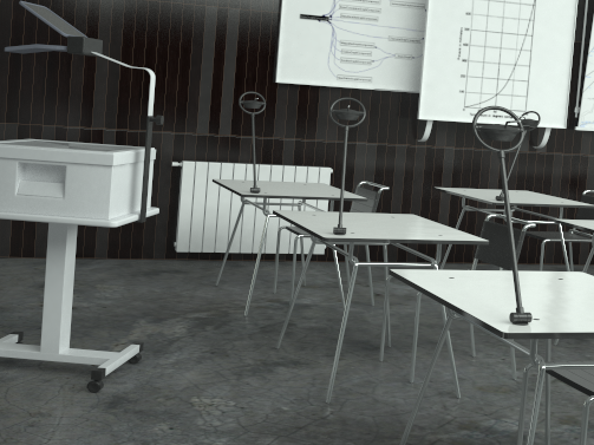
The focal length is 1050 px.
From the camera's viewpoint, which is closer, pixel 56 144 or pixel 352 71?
pixel 56 144

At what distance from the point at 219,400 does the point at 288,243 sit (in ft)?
11.1

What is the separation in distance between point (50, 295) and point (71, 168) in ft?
1.94

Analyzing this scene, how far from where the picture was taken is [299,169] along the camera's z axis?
24.3 ft

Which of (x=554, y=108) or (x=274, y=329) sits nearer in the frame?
(x=274, y=329)

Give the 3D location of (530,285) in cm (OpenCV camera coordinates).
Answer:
(72, 19, 320)

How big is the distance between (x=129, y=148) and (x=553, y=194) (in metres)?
4.49

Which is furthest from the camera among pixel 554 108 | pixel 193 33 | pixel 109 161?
pixel 554 108

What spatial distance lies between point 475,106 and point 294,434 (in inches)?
168

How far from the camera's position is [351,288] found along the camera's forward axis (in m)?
4.19

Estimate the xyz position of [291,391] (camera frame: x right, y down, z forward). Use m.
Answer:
(-0.02, 0.68, 4.30)

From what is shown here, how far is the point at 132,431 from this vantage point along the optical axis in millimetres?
3740

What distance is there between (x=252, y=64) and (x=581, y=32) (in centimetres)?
260

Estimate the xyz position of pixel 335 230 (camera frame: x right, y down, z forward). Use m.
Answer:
(0.15, 0.03, 4.13)

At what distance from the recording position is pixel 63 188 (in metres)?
4.09

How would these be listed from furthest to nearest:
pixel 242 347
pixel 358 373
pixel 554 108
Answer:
pixel 554 108 > pixel 242 347 > pixel 358 373

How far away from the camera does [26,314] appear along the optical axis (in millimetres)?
5464

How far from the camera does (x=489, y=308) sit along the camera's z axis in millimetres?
2789

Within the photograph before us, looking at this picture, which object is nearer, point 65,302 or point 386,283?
point 65,302

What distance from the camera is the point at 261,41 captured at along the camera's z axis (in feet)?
23.9

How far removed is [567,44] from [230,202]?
2755 millimetres

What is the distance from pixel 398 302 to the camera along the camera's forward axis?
246 inches

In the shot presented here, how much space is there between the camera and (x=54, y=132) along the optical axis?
705cm
